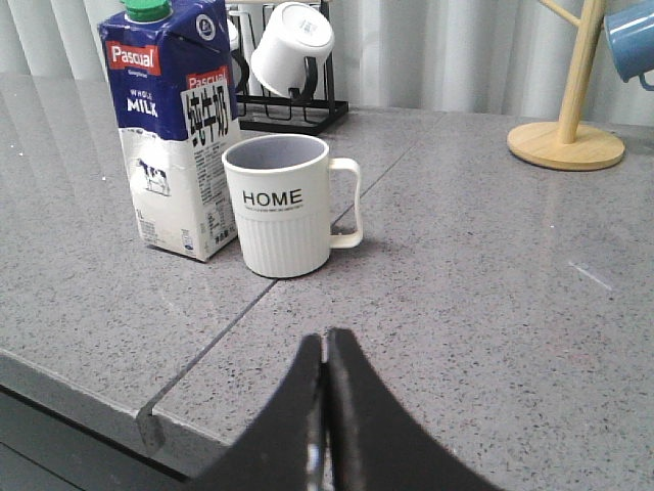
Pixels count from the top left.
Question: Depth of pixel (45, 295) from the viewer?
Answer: about 40.5 cm

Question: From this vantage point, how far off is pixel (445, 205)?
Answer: about 50.0 cm

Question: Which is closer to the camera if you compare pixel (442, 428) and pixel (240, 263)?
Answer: pixel (442, 428)

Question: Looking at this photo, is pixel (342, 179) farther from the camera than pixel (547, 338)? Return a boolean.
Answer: true

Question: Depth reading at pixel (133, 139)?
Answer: about 39.8 cm

